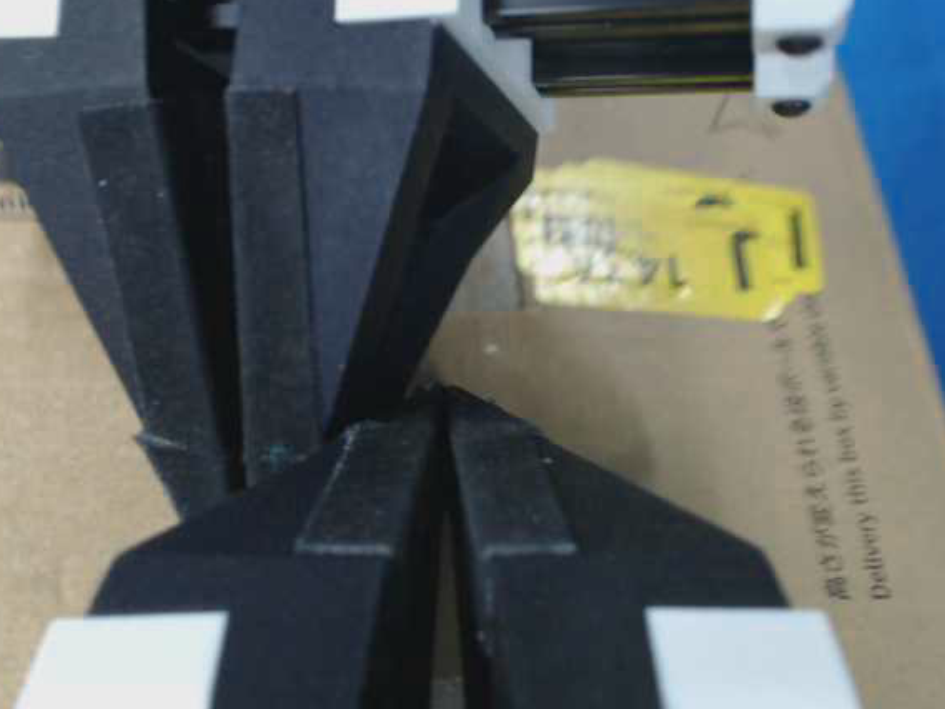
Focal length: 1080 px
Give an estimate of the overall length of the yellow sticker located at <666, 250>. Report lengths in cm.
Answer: 6.0 cm
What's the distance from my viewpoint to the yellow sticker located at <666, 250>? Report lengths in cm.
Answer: 20.4 cm
